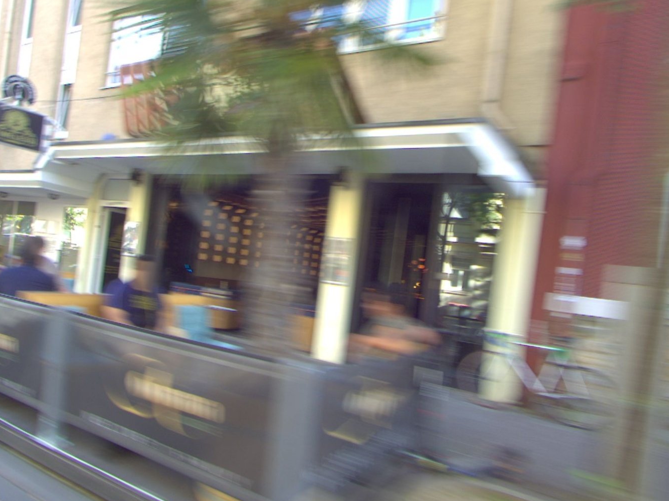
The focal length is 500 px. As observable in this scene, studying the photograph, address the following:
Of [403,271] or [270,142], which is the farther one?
[403,271]

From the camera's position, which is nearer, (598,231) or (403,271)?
(598,231)

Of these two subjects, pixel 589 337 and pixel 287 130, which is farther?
pixel 589 337

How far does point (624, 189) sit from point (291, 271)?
15.7 ft

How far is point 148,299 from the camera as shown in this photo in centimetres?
424

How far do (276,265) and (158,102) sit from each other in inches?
42.1

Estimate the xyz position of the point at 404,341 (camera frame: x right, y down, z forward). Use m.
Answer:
(0.48, 0.60, 3.40)

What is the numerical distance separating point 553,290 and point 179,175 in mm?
4731

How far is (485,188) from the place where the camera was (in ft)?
25.4

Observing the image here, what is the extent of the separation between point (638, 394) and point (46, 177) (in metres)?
11.0

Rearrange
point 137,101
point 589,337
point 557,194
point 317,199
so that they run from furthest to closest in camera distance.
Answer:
point 317,199 > point 557,194 > point 589,337 > point 137,101

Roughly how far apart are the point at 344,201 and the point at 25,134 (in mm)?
6342

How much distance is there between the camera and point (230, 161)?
11.8 feet

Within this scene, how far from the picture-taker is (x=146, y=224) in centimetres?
1033

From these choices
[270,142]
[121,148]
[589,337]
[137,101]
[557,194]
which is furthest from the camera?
[121,148]

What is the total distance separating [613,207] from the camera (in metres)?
5.95

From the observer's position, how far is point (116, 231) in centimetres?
1151

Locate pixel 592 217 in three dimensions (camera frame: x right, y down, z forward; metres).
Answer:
(3.07, -0.38, 6.04)

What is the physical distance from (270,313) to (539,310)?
176 inches

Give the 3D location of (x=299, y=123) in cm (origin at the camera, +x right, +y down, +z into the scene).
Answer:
(-18, -60, 248)

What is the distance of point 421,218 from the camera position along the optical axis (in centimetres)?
1000

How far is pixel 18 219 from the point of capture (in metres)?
14.1

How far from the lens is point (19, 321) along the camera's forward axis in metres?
3.54
